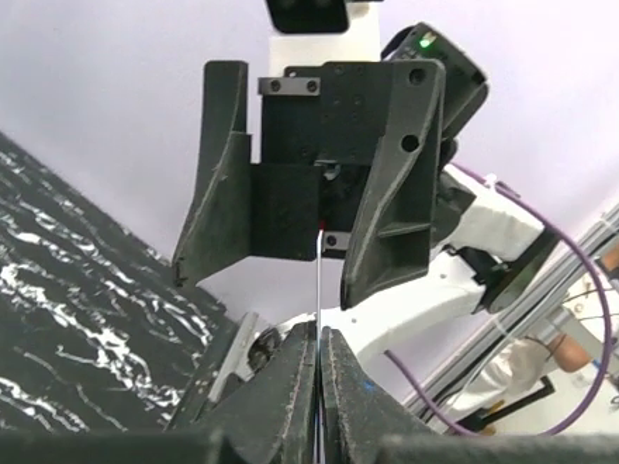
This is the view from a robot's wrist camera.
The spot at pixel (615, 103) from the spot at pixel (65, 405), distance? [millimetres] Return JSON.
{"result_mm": 736}

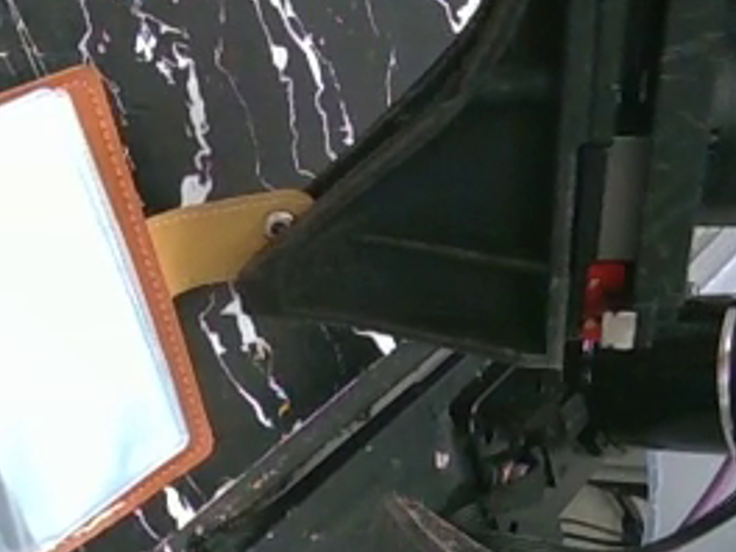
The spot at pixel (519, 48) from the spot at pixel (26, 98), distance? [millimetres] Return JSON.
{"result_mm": 104}

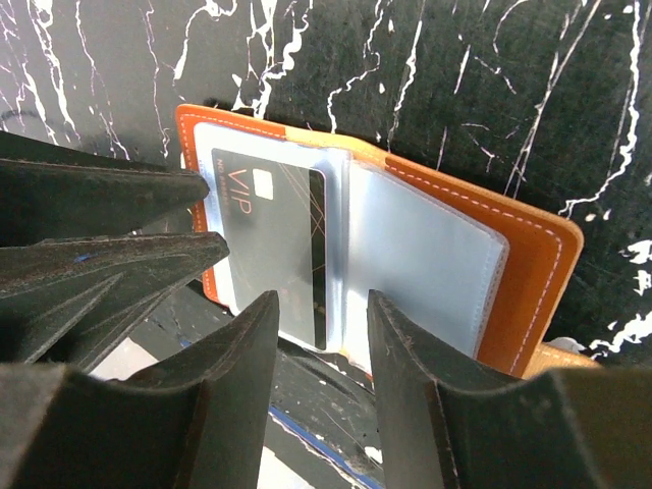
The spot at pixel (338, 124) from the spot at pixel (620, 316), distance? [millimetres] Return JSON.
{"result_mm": 104}

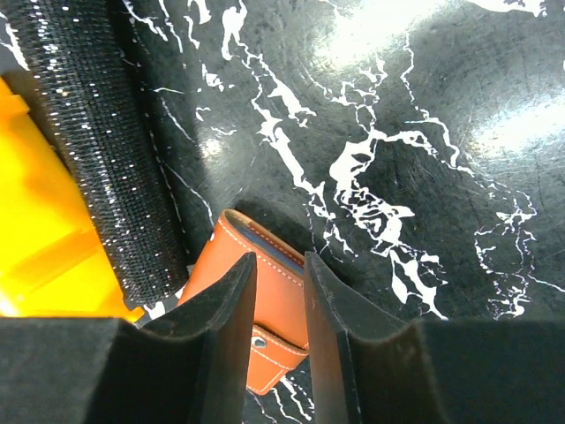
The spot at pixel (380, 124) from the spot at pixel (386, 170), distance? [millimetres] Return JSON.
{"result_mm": 20}

